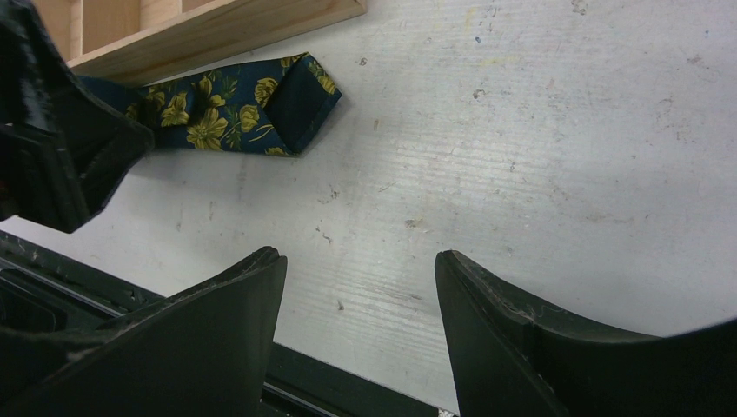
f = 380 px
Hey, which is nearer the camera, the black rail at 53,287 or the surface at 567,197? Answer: the surface at 567,197
